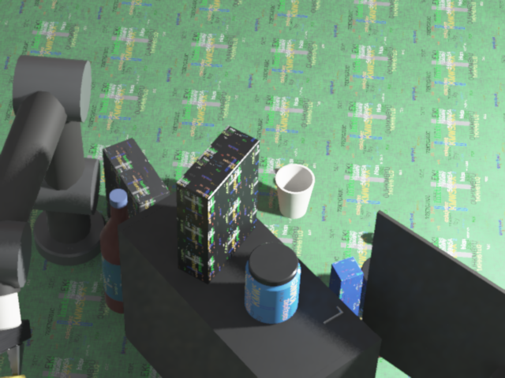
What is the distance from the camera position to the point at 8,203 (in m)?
2.389

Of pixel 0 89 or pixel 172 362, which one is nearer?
pixel 172 362

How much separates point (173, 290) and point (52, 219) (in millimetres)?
454

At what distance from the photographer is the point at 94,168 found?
2720mm

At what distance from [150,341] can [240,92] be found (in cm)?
71.9

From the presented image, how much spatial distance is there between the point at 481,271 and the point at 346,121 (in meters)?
0.459

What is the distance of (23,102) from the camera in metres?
2.501

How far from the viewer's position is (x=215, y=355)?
2.412 m

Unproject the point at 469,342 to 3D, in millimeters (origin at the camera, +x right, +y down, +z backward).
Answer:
(352, 251, -2406)

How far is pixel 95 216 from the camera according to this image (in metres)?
2.878

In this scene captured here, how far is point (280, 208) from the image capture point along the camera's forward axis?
2.931 m

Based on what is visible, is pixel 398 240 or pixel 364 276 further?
pixel 364 276

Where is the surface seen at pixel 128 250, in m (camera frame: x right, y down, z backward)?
(-0.210, 0.103, -2.504)

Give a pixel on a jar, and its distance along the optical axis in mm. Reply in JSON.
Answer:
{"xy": [272, 283], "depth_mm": 2293}

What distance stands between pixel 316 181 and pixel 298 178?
83mm

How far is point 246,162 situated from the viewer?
91.71 inches

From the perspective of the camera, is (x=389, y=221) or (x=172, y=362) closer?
(x=389, y=221)

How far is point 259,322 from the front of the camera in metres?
2.378
